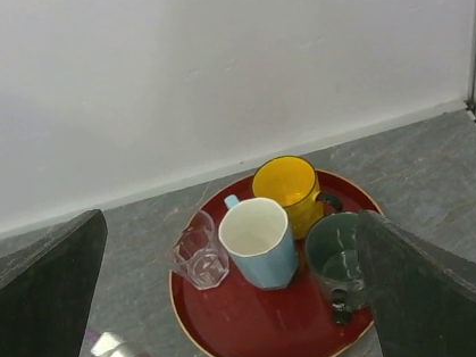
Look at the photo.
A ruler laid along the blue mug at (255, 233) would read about 115 millimetres.
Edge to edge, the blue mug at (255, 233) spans 76 millimetres.
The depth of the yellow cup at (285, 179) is 613 millimetres.
